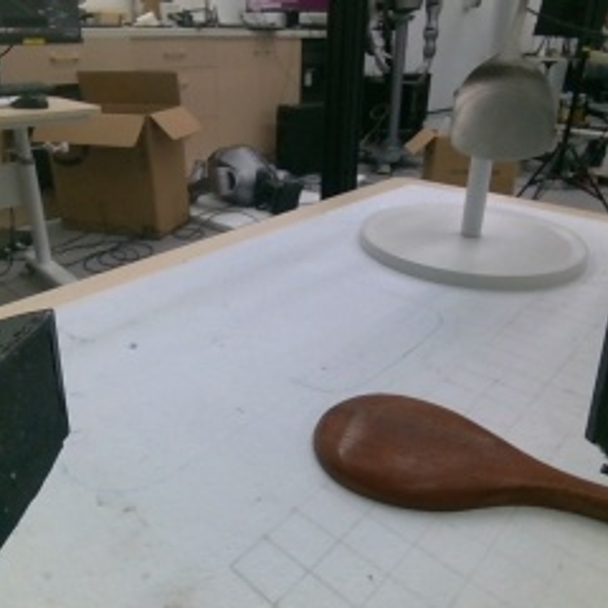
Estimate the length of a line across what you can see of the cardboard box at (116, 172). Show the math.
Physical size ≈ 68.6 cm
Endpoints: (116, 72), (116, 231)
Apparent size = 231 - 72 = 159 px
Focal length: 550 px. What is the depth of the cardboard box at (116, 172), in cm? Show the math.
Distance = focal length × physical size / apparent size = 550 × 68.6 / 159 = 237.3 cm
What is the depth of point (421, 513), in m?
0.238
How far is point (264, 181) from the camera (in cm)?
262.1
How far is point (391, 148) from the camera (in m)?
3.758
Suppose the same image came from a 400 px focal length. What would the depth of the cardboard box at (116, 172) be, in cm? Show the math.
Distance = focal length × physical size / apparent size = 400 × 68.6 / 159 = 172.6 cm
